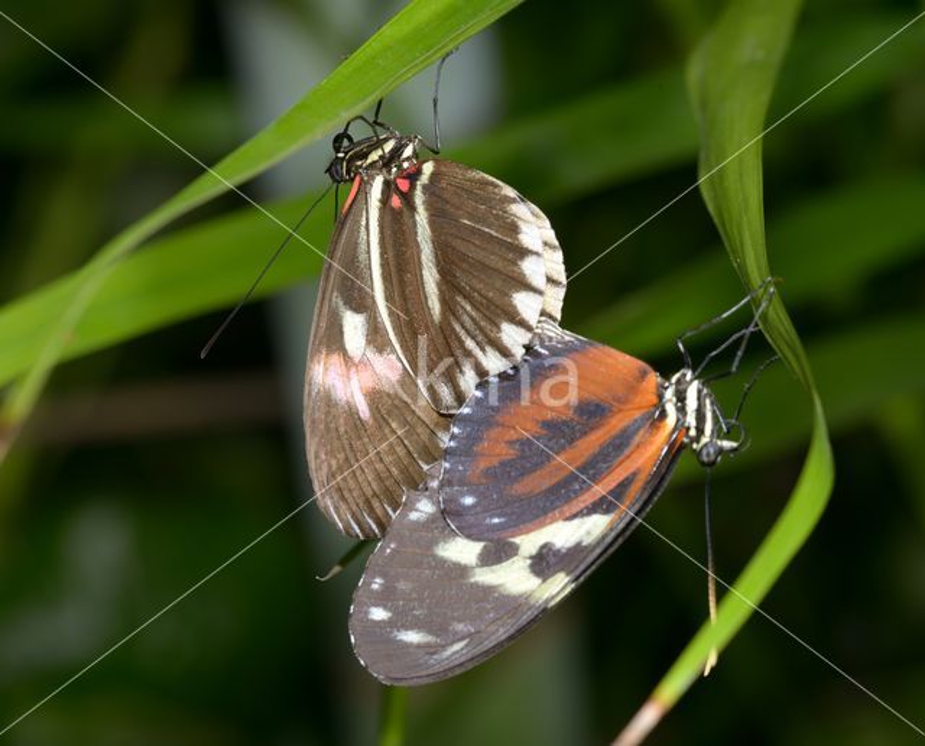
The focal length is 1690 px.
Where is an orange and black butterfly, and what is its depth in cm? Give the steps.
Pixel: (526, 502)
Opposite edges: (362, 661), (772, 288)
Span in pixels = sqrt((772 - 362)**2 + (661 - 288)**2) = 554 px
Actual span ~ 5.5 cm
Distance from the camera = focal length * actual span / span in pixels = 1690 * 5.5 / 554 = 16.8 cm
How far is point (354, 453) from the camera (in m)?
0.175
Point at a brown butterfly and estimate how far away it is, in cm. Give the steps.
Pixel: (415, 317)
Opposite edges: (346, 531), (461, 166)
Span in pixels = sqrt((461 - 346)**2 + (531 - 166)**2) = 383 px
Actual span ~ 4.0 cm
Distance from the camera = focal length * actual span / span in pixels = 1690 * 4.0 / 383 = 17.7 cm
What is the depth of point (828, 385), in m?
0.219
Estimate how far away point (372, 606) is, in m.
0.164
